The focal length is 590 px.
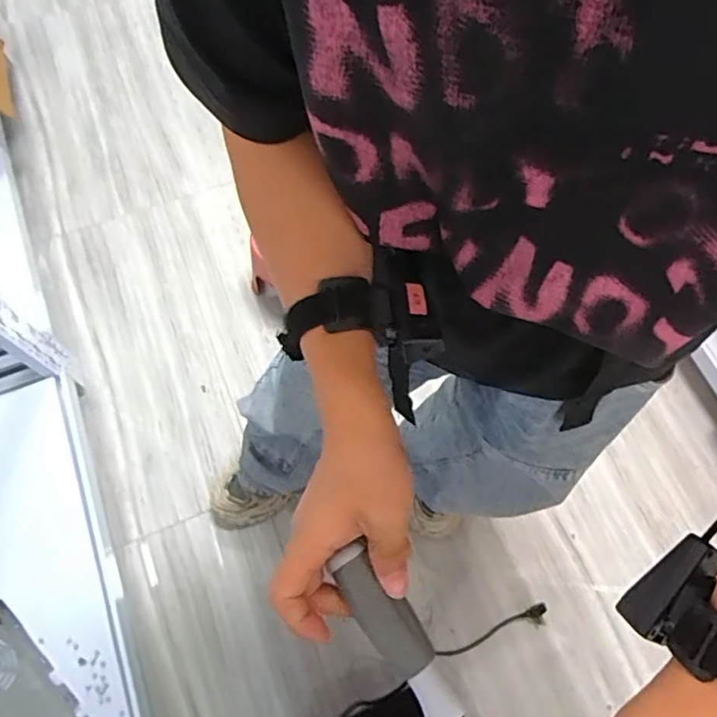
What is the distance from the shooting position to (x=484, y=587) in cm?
114.7

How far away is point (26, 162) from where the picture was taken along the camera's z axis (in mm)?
1535

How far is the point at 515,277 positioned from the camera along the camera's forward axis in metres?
0.345

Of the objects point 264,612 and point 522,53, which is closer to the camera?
point 522,53

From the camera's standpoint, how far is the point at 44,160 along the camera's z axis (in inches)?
61.44

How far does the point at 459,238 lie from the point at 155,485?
1.084 metres

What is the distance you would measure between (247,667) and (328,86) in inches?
45.33

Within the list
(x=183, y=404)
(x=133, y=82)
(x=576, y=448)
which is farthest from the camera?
(x=133, y=82)

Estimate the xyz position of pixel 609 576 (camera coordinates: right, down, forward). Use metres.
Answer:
(0.513, 0.446, 1.169)

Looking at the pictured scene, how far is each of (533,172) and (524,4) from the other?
0.093 meters

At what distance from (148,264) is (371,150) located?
1.262 m

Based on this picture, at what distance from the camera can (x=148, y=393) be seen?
1346 millimetres

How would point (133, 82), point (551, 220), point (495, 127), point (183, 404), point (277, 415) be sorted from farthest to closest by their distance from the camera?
point (133, 82) > point (183, 404) > point (277, 415) > point (551, 220) > point (495, 127)

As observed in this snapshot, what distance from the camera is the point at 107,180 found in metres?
1.578

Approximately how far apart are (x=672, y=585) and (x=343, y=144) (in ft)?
1.044

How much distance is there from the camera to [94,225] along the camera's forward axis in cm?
151.1

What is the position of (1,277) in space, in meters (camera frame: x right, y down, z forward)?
(-0.772, -0.174, 1.323)

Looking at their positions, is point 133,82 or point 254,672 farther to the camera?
point 133,82

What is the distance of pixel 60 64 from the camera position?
171.1 centimetres

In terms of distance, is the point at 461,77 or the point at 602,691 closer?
the point at 461,77

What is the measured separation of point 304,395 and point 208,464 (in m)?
0.595

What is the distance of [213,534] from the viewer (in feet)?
4.035

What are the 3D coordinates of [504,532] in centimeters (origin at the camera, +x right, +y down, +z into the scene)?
(30.3, 36.0, 119.9)
